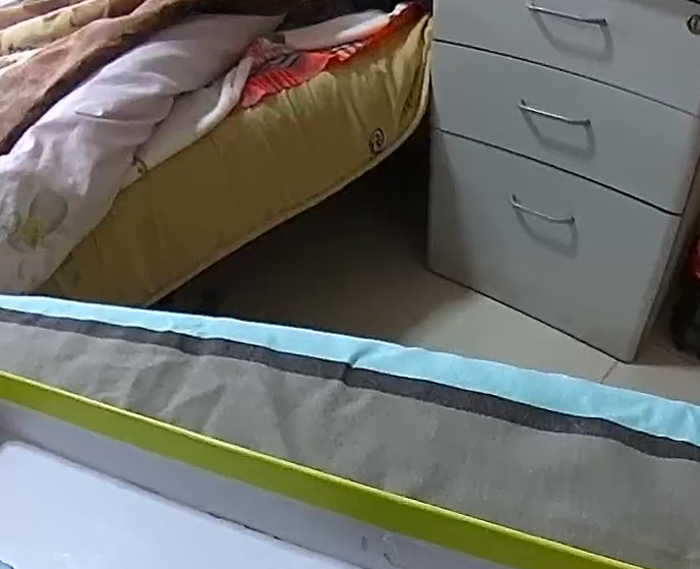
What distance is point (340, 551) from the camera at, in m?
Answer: 0.150 m.
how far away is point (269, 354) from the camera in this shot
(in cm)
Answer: 21.5 cm.
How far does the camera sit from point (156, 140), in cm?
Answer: 65.4 cm.
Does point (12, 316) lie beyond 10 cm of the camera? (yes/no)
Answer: Yes.
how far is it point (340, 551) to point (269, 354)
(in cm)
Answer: 8.2 cm.
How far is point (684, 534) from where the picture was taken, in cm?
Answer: 15.2 cm.
